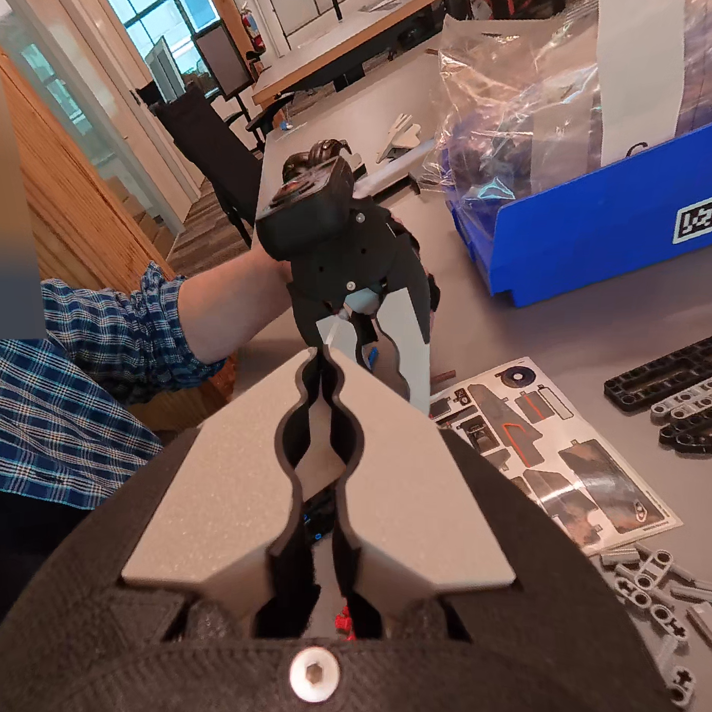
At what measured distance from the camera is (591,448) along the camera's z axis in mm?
267

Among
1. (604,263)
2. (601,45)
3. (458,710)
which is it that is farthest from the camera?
(604,263)

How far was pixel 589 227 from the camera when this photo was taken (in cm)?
32.9

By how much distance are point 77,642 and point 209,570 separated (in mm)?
19

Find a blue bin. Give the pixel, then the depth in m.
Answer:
[627, 216], 0.325 m

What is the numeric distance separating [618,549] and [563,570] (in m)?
0.193

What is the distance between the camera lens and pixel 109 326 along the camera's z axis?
1.346 feet

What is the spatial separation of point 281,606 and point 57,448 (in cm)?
20.8

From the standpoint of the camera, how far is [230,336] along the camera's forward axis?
440 millimetres

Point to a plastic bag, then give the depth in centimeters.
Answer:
(547, 82), 30.6 centimeters

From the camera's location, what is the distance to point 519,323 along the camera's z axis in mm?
370

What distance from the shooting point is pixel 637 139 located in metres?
0.297

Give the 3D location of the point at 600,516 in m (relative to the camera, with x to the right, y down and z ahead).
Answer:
(0.133, 0.091, 0.236)

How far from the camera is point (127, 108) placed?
4.240 meters

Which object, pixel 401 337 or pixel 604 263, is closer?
pixel 401 337

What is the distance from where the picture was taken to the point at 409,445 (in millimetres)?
90

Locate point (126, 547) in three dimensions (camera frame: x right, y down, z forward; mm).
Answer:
(-38, 32, 62)

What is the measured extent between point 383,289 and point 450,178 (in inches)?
8.07

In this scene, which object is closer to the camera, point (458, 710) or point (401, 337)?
point (458, 710)
